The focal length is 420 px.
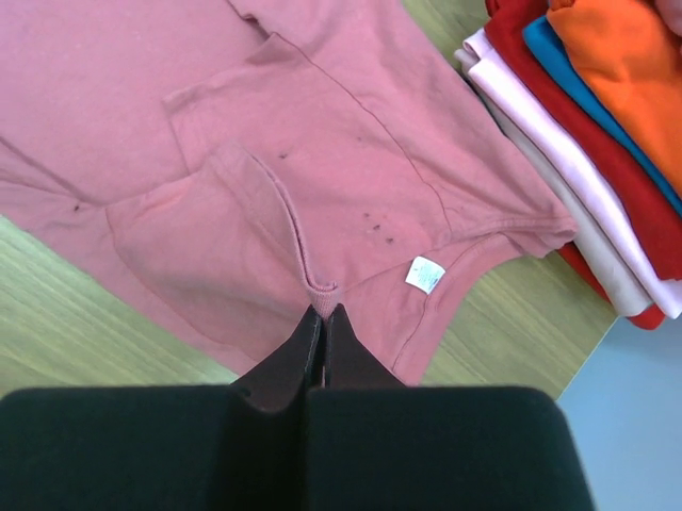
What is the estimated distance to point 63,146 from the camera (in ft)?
0.951

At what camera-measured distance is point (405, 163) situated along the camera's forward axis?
13.37 inches

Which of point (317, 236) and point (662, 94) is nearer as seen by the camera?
point (662, 94)

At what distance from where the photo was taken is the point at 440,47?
349mm

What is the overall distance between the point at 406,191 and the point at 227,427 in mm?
318

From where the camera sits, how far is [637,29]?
0.228 meters

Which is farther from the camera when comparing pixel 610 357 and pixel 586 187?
pixel 610 357

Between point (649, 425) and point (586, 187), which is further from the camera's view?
point (649, 425)

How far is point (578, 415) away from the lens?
0.390 metres

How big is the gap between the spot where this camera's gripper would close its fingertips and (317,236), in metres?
0.186

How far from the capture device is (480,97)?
31.9 cm

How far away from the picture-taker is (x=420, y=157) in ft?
1.106

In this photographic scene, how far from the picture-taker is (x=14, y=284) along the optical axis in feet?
0.952

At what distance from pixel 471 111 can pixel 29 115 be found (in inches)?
12.40

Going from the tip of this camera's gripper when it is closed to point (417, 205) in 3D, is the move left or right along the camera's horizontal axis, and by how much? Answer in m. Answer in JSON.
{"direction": "right", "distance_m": 0.066}

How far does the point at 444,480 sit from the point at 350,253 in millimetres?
307

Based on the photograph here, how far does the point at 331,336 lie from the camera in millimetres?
110

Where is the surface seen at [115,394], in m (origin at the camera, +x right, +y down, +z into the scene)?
(-0.019, 0.011, 0.034)

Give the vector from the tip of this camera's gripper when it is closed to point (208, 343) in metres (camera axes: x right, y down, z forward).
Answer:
(-0.094, 0.044, 0.160)

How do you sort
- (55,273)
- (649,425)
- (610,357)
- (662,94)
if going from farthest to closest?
(610,357) → (649,425) → (55,273) → (662,94)

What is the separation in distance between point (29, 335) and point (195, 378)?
0.119 meters

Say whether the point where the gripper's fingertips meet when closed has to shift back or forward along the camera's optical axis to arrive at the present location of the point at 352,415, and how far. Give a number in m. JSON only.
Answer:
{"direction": "back", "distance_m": 0.116}

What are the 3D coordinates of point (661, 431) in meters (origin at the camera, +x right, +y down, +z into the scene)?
(0.257, 0.141, 0.336)

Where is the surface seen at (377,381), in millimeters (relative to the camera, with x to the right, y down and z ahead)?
(7, 24, 81)

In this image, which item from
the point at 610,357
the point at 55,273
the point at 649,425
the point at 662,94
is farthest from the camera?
the point at 610,357

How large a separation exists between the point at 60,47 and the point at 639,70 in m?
0.373

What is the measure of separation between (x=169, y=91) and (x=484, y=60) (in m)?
0.228
